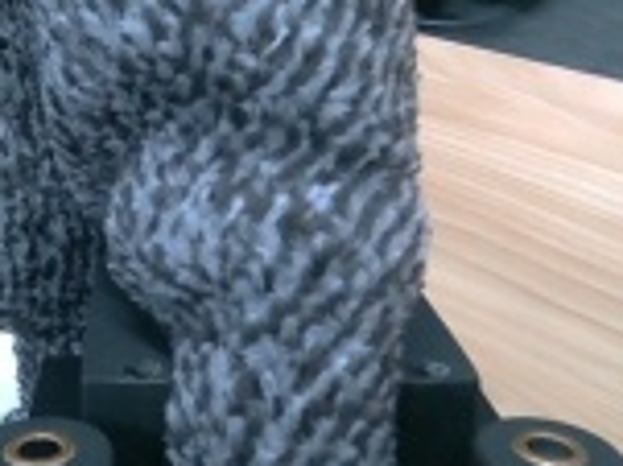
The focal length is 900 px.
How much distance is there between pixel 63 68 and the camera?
0.084 meters

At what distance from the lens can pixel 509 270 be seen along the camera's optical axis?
0.388 meters

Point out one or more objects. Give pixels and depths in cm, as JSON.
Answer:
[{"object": "cloth", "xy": [204, 72], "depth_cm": 7.8}]

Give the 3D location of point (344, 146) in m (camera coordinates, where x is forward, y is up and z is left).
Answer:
(0.079, 0.007, -0.003)

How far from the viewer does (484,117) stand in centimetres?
46.1

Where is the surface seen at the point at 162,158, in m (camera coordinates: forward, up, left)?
(0.081, 0.007, 0.014)

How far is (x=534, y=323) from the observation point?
14.42 inches

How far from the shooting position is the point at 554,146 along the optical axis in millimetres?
436

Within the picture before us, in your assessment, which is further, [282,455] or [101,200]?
[101,200]

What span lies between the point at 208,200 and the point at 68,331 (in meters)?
0.044

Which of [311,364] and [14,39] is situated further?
[14,39]

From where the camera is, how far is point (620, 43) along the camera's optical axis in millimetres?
1571

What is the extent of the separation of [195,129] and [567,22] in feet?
5.440

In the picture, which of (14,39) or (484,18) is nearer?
(14,39)

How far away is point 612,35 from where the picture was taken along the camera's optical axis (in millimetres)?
1593

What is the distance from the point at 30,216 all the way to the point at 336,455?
0.051 meters

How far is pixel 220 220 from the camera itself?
7.7cm
